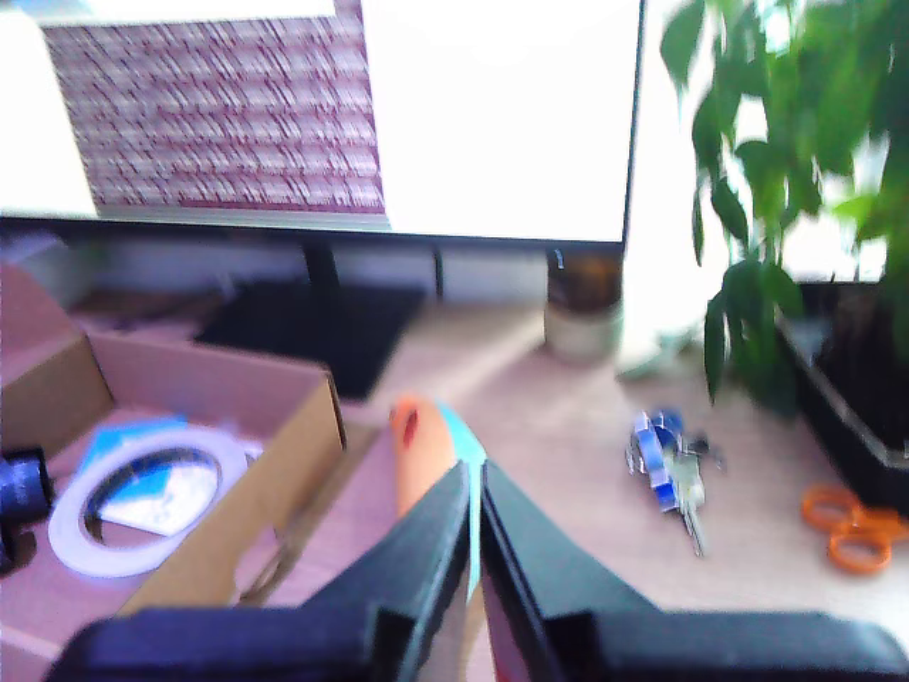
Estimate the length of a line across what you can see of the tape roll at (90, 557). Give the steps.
Real span ≈ 12.2 cm
Edge pixels: (75, 569), (202, 428)
Span in the image = sqrt((202 - 75)^2 + (569 - 428)^2) = 190 px
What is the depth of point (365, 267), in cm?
66.9
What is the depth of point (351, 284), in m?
0.675
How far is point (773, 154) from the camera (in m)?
0.423
